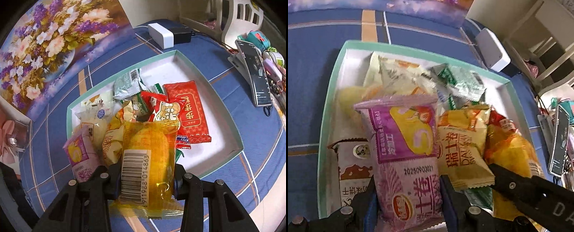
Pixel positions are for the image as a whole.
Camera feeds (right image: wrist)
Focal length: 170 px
**Question:** Estimate how far the glossy purple-and-pink foil packet near (406, 157) lies from the surface at (432, 36) in the physical scene.
**Answer:** approx 28.7 cm

**Question:** Estimate how far the surface at (422, 200) lies from the surface at (298, 27) in the physical scene.
**Answer:** approx 32.3 cm

**Question:** Estimate how far the surface at (376, 22) lies from the surface at (304, 15) in the physical scene.
**Answer:** approx 15.4 cm

**Question:** Estimate how far the surface at (522, 90) lies from the surface at (325, 81) in the physical scene.
**Answer:** approx 42.8 cm

**Question:** For the surface at (325, 81) and the glossy purple-and-pink foil packet near (406, 157), how much farther from the camera is the first?
**Answer:** Roughly 7.4 cm farther from the camera.

